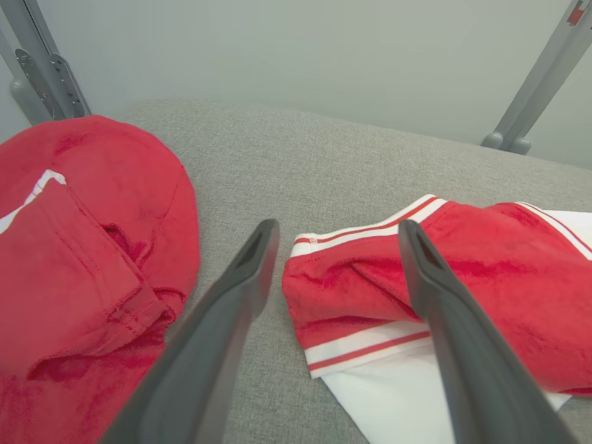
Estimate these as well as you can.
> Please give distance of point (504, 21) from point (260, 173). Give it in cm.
51.0 cm
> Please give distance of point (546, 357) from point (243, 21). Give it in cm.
64.2 cm
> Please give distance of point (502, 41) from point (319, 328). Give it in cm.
59.1 cm
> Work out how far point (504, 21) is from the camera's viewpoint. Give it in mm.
445 mm
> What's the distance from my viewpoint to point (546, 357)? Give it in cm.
13.4 cm
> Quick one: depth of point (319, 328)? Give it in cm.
17.8 cm
